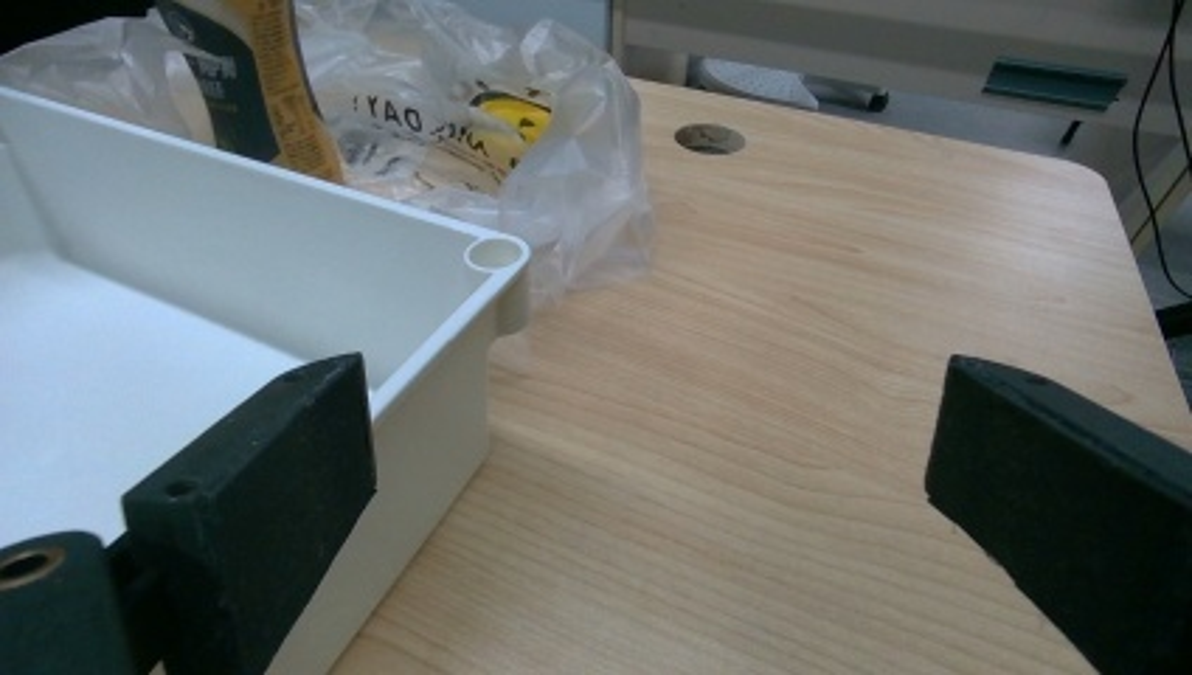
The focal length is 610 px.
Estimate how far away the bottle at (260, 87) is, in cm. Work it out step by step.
True size ≈ 5.0 cm
Endpoints: (206, 104), (305, 74)
Size in the image = √((305 - 206)² + (104 - 74)²) = 103 px
Depth = focal length · true size / size in the image = 610 · 5.0 / 103 = 29.6 cm
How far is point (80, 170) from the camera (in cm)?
25.9
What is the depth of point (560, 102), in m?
0.272
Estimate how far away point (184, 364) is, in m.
0.252
